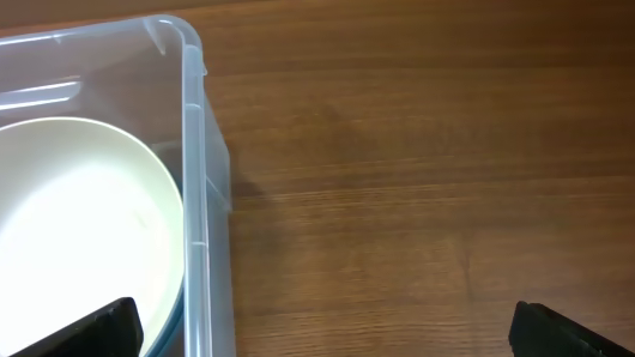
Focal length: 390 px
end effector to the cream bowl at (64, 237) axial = 6.8 in
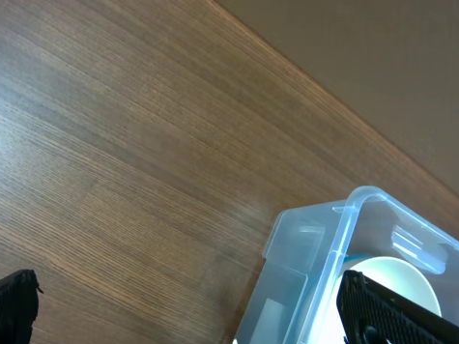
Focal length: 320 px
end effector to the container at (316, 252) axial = 6.3 in
